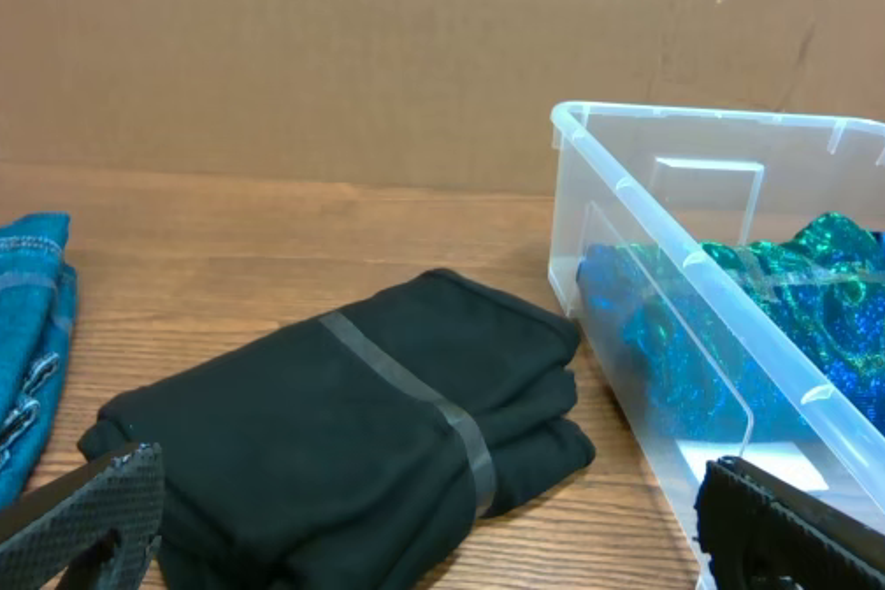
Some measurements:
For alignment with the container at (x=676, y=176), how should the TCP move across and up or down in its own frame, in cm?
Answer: Go 19.2cm to the right and 5.6cm down.
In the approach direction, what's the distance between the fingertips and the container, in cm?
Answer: 37.0cm along the approach axis.
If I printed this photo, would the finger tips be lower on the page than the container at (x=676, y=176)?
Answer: Yes.
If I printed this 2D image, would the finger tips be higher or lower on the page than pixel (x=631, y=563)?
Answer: In the 2D image, the finger tips appear higher than pixel (x=631, y=563).
